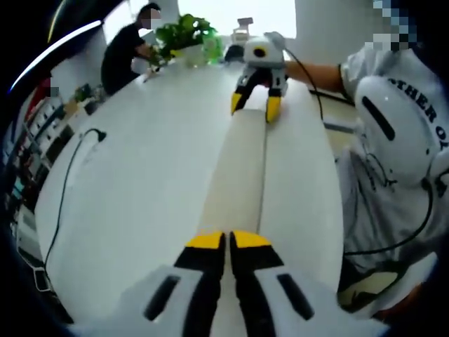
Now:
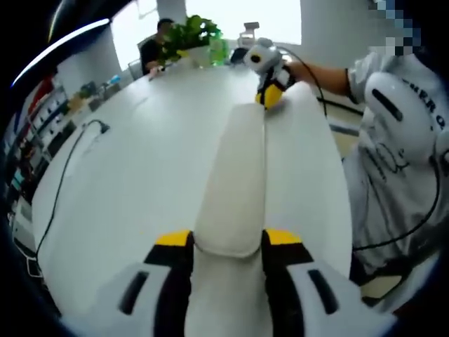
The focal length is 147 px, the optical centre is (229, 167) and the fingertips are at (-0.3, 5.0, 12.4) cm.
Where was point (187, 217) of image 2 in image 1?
[189, 225]
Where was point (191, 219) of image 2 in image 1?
[192, 227]
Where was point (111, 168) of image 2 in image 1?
[113, 177]
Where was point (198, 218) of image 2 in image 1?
[199, 226]
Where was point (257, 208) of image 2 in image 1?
[254, 215]
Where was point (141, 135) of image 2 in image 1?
[139, 142]
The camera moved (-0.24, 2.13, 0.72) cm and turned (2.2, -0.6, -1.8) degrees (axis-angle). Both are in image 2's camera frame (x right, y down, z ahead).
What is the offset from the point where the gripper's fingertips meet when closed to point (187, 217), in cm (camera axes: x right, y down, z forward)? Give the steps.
In image 1: (189, 225)
Lens distortion: too large to triangulate
Depth by eye: about 14.9 cm
Right of the camera: about -4.5 cm
Down from the camera: about 5.4 cm
Offset = (right, down, depth) - fingertips = (-4.5, 5.4, 14.9) - (-0.3, 5.0, 12.4) = (-4.2, 0.4, 2.5) cm
If I closed now, would that point be between the fingertips? no
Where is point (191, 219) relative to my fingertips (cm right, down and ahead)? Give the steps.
In image 1: (192, 227)
Lens distortion: too large to triangulate
Depth by eye: about 14.7 cm
Right of the camera: about -4.1 cm
Down from the camera: about 5.6 cm
Offset = (right, down, depth) - fingertips = (-4.1, 5.6, 14.7) - (-0.3, 5.0, 12.4) = (-3.8, 0.6, 2.3) cm
If I closed now, would that point be between the fingertips? no
